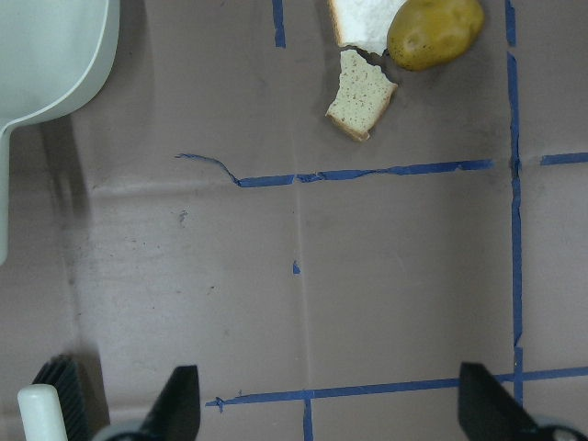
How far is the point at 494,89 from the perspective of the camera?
17.41 inches

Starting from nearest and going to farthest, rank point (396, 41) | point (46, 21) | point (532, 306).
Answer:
point (396, 41) < point (46, 21) < point (532, 306)

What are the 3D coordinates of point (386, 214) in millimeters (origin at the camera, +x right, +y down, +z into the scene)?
(96, -6, 455)

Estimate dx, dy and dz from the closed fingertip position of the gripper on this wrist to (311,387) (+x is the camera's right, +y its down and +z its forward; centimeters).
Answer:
(0.6, 12.8, 31.5)

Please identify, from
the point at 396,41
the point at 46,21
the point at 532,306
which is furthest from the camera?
the point at 532,306

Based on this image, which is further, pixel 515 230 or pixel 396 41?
pixel 515 230

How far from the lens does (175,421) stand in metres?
0.119

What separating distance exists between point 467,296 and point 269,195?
241mm

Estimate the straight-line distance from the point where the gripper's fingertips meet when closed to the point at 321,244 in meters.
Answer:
0.300

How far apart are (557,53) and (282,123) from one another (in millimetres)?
293

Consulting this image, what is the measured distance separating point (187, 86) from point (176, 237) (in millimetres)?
157

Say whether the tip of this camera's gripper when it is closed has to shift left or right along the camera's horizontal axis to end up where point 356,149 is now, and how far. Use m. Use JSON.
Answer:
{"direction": "right", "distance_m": 0.052}

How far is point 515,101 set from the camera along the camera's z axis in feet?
1.456

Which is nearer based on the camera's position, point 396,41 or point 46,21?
point 396,41

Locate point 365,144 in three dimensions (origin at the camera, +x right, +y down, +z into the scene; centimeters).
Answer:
(7.2, -7.9, 44.7)

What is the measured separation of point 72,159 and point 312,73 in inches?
10.44

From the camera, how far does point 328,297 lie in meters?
0.464

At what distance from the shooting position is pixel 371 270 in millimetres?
462

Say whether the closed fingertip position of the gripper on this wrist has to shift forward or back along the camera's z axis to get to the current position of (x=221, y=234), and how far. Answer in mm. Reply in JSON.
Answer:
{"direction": "forward", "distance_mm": 295}

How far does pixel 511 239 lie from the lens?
46.0cm

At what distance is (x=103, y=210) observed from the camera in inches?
17.75

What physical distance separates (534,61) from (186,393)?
470 mm

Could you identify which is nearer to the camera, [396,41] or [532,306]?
[396,41]

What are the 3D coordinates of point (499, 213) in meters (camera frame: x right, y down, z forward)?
(0.217, -0.007, 0.456)

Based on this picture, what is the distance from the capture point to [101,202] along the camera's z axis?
450 mm

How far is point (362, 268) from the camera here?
0.461 m

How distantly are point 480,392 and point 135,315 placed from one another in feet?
1.344
